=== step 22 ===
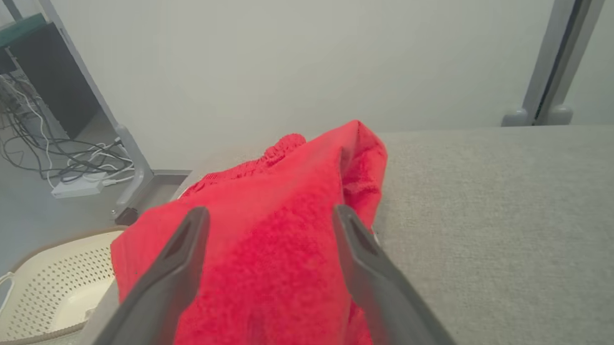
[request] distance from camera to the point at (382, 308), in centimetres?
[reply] 6.9
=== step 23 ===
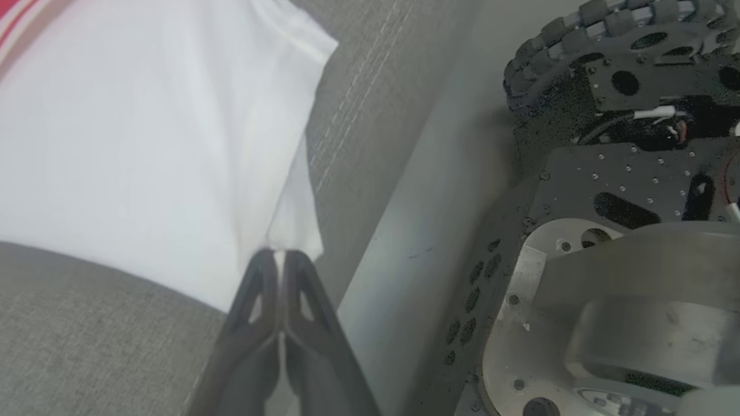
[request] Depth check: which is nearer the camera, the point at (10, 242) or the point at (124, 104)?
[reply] point at (10, 242)
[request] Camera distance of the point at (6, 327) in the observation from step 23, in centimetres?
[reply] 11.9
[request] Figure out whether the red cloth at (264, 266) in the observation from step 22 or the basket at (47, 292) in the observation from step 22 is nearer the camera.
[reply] red cloth
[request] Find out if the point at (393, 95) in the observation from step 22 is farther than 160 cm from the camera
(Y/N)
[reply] N
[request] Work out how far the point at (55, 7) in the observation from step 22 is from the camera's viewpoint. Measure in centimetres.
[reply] 63.6
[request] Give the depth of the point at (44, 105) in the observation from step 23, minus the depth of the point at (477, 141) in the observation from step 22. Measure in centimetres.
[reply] -21.8
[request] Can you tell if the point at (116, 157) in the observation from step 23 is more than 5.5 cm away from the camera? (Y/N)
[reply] Y
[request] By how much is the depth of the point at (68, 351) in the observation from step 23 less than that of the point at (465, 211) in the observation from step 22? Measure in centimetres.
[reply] 13.6
